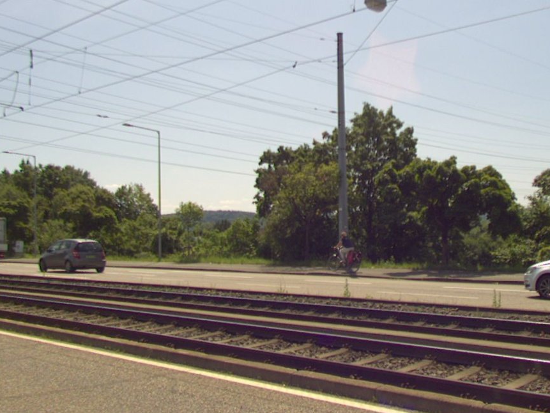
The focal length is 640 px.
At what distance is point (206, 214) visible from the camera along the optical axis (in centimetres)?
4122

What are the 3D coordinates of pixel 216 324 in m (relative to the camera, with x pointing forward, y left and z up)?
(10.68, 0.98, -1.92)

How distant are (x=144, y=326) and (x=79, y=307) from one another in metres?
2.94

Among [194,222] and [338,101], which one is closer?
[338,101]

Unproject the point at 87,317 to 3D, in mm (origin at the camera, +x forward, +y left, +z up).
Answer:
(13125, 3782, -2186)

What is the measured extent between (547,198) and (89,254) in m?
21.8

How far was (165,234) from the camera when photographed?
48.0 m

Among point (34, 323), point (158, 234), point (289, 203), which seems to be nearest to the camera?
point (34, 323)

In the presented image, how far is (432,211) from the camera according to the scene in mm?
27487

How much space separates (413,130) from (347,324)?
2672cm

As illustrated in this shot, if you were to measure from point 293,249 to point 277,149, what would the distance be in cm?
785

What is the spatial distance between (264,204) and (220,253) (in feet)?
15.1

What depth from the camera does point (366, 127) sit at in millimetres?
35871

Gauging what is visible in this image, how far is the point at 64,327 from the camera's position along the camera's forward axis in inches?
442

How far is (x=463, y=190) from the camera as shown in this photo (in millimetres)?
26749

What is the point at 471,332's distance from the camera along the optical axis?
9074mm

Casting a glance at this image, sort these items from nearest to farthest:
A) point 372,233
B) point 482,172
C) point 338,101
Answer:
1. point 482,172
2. point 338,101
3. point 372,233

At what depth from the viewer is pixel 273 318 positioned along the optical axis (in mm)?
11912

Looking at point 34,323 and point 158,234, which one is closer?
point 34,323

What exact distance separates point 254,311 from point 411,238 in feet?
84.6

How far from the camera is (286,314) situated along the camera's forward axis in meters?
11.7

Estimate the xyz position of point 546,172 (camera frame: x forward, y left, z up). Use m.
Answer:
(25.30, -11.04, 1.35)

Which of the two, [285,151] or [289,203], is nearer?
[289,203]
